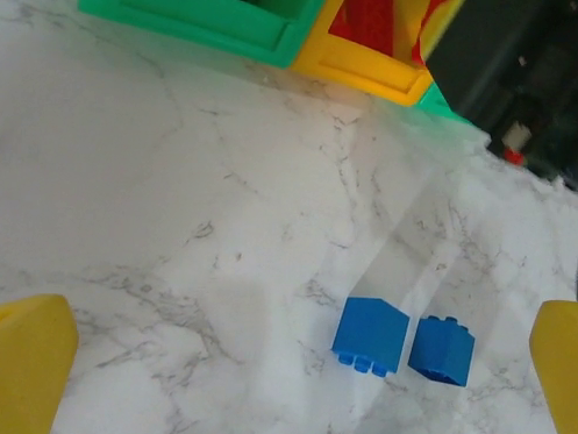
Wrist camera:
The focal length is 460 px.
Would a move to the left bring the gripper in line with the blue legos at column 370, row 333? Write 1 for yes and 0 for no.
0
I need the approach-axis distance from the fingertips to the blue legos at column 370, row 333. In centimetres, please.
13.3 centimetres ahead.
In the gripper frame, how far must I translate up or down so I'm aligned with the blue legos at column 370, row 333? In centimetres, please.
Go 15.2 centimetres down.
